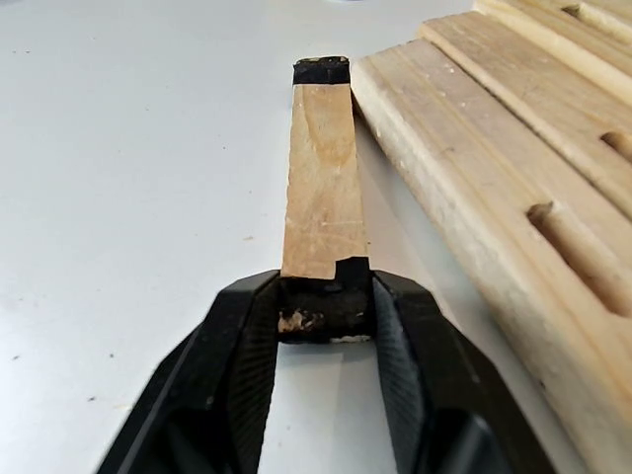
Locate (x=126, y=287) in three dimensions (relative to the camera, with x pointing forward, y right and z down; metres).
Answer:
(0.099, -0.065, 0.010)

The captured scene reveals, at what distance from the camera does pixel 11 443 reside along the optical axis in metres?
0.08

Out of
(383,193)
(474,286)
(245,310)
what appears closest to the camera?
(245,310)

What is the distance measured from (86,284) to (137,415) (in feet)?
0.22

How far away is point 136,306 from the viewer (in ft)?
0.31

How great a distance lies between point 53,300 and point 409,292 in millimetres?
113

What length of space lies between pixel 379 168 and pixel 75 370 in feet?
0.41

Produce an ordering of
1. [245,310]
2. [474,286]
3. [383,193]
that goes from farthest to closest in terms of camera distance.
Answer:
[383,193] → [474,286] → [245,310]

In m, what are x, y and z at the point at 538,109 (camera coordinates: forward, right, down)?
(0.099, 0.072, -0.050)

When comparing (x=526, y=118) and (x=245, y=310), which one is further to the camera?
(x=526, y=118)

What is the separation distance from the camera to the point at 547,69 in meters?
0.11

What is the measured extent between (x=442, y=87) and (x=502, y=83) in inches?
0.81

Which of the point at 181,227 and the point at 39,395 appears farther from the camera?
the point at 181,227

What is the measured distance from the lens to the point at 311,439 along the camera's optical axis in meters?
0.07

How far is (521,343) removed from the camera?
0.08 m

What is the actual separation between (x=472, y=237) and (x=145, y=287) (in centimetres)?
10.2

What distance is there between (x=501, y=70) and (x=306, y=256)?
0.337ft

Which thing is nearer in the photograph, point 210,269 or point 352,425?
point 352,425

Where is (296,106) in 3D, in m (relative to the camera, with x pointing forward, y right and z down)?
(0.132, -0.011, -0.067)

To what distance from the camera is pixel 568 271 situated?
2.73 inches

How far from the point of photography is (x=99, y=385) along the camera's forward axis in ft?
0.27

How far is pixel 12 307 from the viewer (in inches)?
3.85

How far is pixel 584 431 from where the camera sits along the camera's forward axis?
64 millimetres
